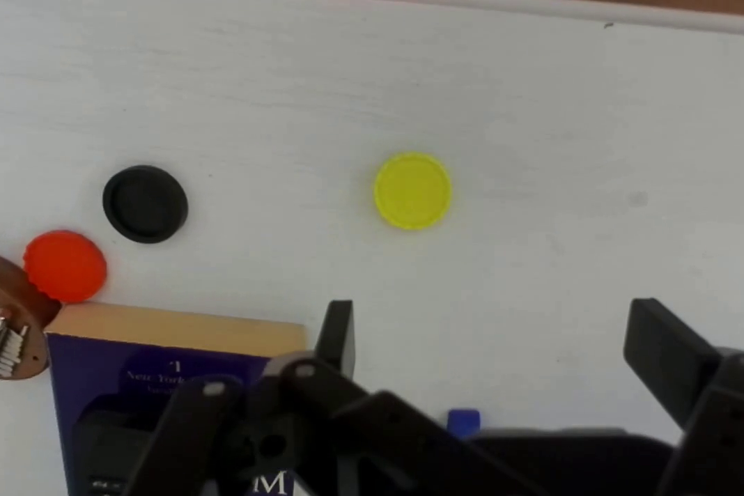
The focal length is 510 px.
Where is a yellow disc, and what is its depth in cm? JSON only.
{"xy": [411, 190], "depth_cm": 21.1}
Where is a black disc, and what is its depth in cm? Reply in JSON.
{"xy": [145, 197], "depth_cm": 21.0}
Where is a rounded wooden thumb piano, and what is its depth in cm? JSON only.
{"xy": [2, 312], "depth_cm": 20.9}
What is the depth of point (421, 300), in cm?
23.3
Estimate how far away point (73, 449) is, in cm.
19.8
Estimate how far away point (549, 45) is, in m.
0.193
